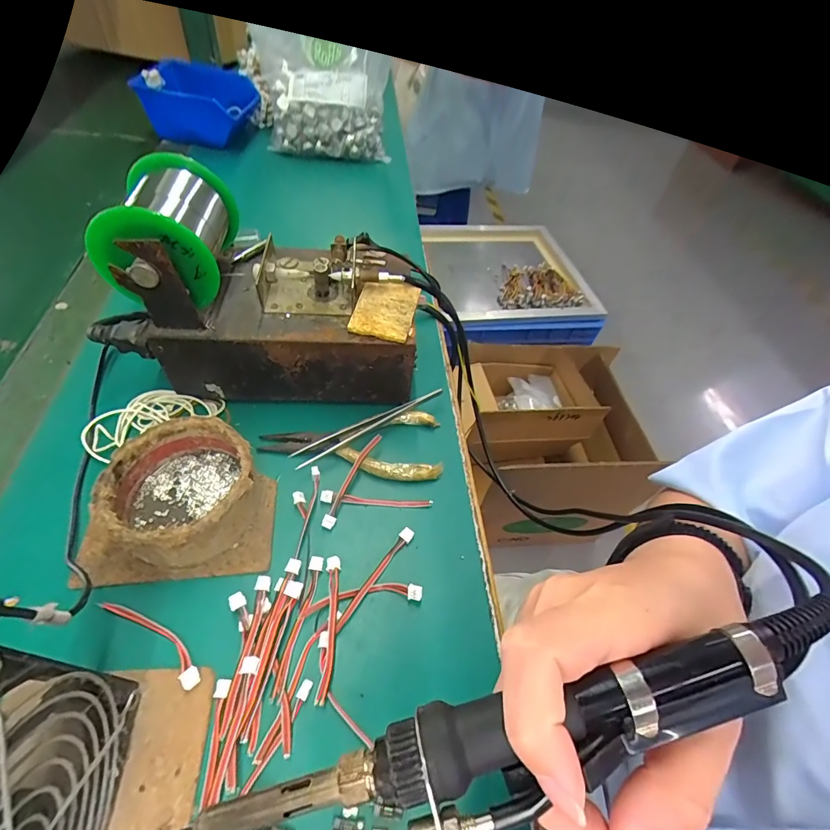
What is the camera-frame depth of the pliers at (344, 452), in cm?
31.6
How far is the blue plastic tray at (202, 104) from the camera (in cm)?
59.2
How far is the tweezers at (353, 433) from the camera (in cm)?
31.8
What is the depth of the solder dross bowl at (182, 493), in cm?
25.9
